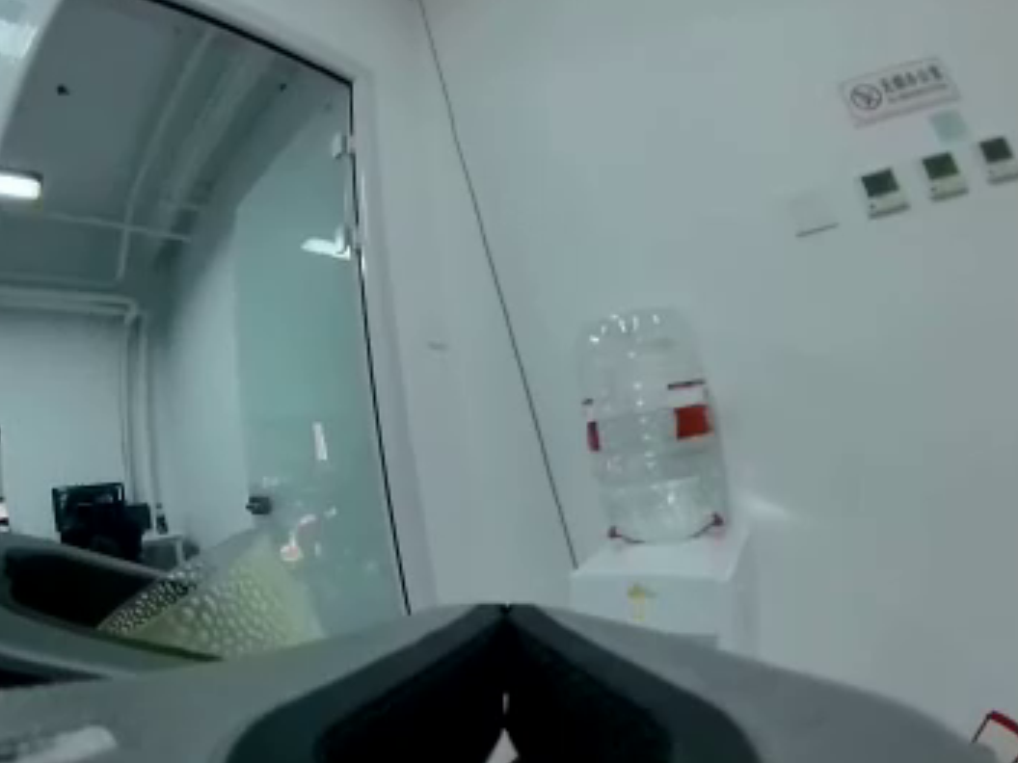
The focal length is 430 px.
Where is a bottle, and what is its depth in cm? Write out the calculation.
Location: (652, 432)
Edge pixels: (587, 440), (709, 415)
Apparent size = √((709 - 587)² + (440 - 415)²) = 125 px
Actual size ≈ 23.7 cm
Depth = focal length · actual size / apparent size = 430 · 23.7 / 125 = 81.5 cm
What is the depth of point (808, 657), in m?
0.771
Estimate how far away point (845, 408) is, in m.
0.765
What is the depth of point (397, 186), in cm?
131.0
